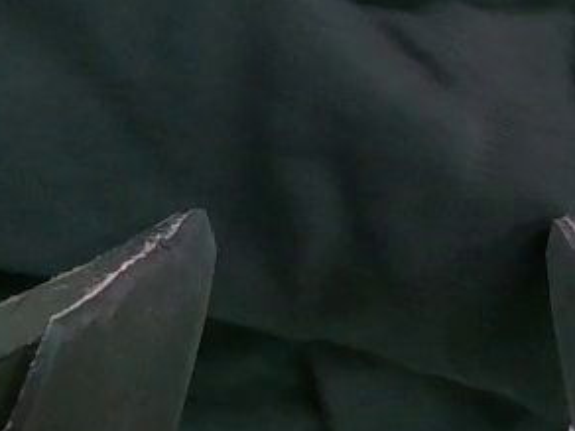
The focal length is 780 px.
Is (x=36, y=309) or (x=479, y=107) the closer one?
(x=36, y=309)

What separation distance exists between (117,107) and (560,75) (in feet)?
0.305

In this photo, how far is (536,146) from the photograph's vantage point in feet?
0.503

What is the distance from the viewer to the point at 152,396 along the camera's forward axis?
126 mm

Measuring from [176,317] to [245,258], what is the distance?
2.9cm

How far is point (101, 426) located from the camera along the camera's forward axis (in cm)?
10.6

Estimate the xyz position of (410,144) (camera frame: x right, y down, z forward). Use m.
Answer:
(0.024, -0.014, 0.149)

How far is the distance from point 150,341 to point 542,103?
9.2 centimetres

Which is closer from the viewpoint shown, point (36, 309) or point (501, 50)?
point (36, 309)

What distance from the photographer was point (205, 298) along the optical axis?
0.154m

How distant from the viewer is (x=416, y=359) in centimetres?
16.5

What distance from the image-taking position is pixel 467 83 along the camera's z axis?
0.154 m

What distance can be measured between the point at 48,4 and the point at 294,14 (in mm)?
48

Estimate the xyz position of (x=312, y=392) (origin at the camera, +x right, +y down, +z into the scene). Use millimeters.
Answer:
(7, 44, 198)

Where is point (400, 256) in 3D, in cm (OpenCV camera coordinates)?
(2.3, 0.8, 15.5)

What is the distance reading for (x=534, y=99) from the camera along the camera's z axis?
0.157 m

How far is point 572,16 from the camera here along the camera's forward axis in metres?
0.163

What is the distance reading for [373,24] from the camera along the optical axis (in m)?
0.156

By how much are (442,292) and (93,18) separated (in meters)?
0.088

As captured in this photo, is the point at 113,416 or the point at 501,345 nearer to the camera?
the point at 113,416

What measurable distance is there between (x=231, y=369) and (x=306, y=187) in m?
0.061
